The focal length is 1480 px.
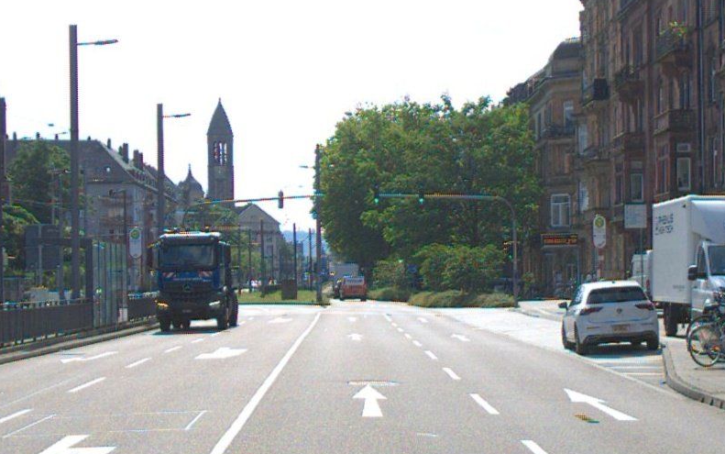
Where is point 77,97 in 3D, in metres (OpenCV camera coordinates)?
(-8.70, -3.76, 45.48)

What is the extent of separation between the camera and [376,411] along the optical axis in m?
18.4

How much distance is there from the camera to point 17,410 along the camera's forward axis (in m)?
20.2

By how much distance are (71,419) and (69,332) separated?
23.7 meters

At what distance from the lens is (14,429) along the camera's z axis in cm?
1727

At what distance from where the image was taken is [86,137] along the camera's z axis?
45.5m

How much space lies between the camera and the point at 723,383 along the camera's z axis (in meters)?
22.0

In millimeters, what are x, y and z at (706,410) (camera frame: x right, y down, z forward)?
(4449, 2263, 19068)

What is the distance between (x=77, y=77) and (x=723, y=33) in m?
31.1

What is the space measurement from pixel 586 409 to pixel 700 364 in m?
7.28

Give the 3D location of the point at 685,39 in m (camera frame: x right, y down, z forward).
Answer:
(15.11, -8.36, 69.55)

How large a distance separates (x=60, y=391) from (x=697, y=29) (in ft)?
163

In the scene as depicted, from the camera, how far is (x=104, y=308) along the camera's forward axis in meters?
47.9

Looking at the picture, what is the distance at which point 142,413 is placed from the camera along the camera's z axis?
18.9 meters

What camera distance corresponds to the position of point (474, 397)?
20.9 metres

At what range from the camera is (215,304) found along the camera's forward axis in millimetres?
53487
